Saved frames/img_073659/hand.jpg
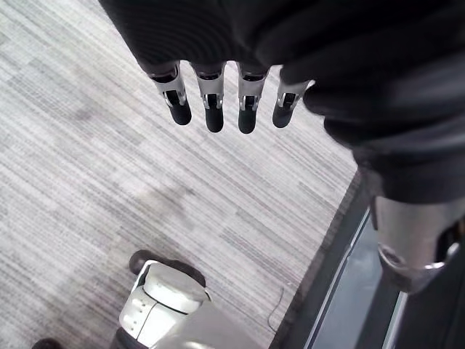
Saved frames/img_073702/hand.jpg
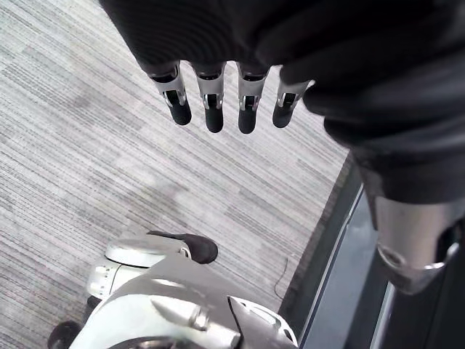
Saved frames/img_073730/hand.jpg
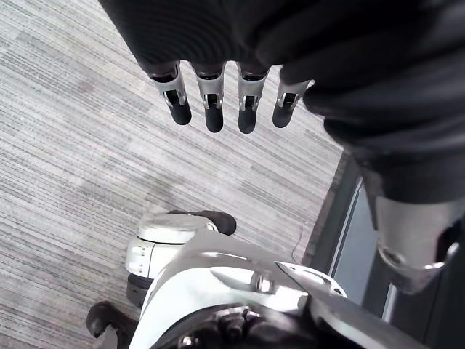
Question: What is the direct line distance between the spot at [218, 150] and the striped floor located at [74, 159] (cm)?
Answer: Approx. 35.2 centimeters

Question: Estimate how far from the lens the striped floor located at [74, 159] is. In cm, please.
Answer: Approx. 53.1 centimeters

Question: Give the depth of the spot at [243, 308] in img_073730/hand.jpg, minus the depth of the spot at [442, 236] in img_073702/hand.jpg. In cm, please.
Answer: 2.6 centimeters

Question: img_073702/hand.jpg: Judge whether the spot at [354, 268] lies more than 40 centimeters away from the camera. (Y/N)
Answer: Y

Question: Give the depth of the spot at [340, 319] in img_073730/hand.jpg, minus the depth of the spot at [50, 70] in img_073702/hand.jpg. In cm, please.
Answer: -47.7 centimeters

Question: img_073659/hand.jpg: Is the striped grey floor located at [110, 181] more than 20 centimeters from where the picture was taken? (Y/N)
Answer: Y

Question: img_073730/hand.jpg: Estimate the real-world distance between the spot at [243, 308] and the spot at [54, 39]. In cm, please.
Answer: Approx. 76.3 centimeters

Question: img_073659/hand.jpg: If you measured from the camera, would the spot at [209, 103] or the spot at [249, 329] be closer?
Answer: The spot at [209, 103]

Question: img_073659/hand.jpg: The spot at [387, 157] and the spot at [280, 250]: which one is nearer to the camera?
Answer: The spot at [387, 157]

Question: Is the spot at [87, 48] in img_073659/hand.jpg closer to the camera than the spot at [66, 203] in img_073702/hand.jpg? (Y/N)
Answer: N

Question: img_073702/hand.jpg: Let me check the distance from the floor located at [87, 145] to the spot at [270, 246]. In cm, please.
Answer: Approx. 54.9 centimeters

